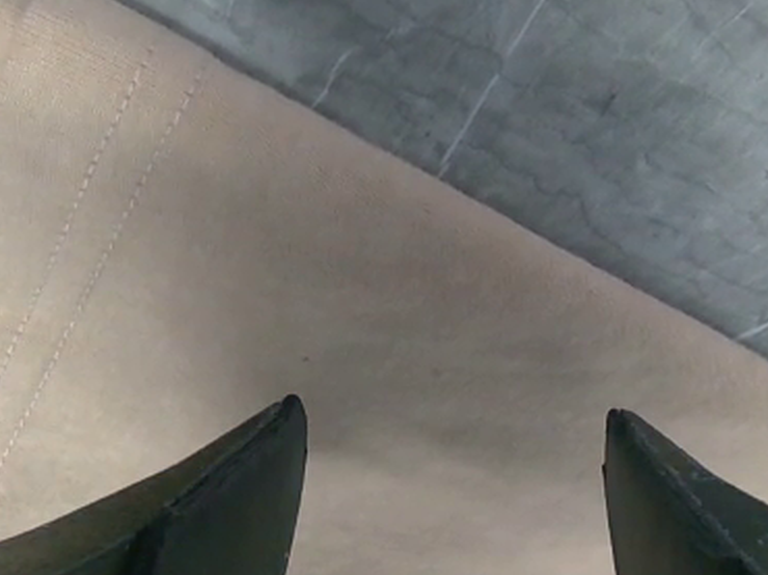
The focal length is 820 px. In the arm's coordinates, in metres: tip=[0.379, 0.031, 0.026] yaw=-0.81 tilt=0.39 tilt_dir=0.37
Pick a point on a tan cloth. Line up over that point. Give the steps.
Tan cloth: at (152, 250)
Going straight down, the gripper lands at: (444, 382)
Error right in the picture ≈ -0.050 m
Error up in the picture ≈ 0.031 m
Picture right, in the arm's axes = (cos(yaw), sin(yaw)) = (cos(-0.81), sin(-0.81)) = (0.689, -0.724)
Picture up, in the arm's axes = (-sin(yaw), cos(yaw)) = (0.724, 0.689)
Move = error right * picture right + error up * picture up = -0.050 * (0.689, -0.724) + 0.031 * (0.724, 0.689) = (-0.012, 0.058) m
Target = tip + move = (0.379, 0.031) + (-0.012, 0.058) = (0.367, 0.089) m
Length of the move = sqrt((-0.012)^2 + 0.058^2) = 0.059 m
Lined up to begin with (within 0.02 m)? 0.059 >= 0.02, so no
